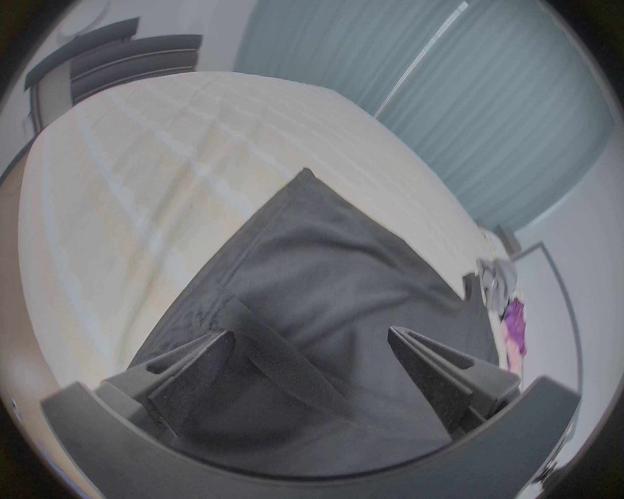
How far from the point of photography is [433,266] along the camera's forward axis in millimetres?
256

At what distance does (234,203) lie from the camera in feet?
0.467

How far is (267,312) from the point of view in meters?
0.109

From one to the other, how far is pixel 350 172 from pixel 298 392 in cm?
29.4

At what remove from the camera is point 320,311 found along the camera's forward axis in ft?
0.412

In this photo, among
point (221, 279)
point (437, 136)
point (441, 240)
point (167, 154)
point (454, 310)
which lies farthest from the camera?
point (437, 136)

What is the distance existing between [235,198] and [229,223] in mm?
29

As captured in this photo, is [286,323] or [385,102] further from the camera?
[385,102]

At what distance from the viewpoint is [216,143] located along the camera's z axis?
0.165 m

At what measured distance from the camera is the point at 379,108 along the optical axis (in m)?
1.036

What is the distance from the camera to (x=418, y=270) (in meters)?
0.209

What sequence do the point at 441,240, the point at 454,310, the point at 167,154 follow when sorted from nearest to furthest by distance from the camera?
the point at 167,154 < the point at 454,310 < the point at 441,240

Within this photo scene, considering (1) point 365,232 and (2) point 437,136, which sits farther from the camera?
(2) point 437,136

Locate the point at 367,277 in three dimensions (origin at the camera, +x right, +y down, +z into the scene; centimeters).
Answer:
(5.6, 2.7, 16.2)

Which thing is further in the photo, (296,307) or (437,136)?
(437,136)

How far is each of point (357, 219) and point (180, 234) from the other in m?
0.175

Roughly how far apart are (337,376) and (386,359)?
0.183ft

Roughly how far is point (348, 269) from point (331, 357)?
7.8 cm

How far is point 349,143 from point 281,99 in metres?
0.213

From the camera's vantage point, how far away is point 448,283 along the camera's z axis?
0.856 ft

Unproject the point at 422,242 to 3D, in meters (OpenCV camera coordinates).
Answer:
(0.206, -0.014, 0.275)

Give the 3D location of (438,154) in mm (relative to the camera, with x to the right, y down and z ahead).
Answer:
(989, -745, 1005)

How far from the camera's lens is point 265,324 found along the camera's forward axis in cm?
10.3
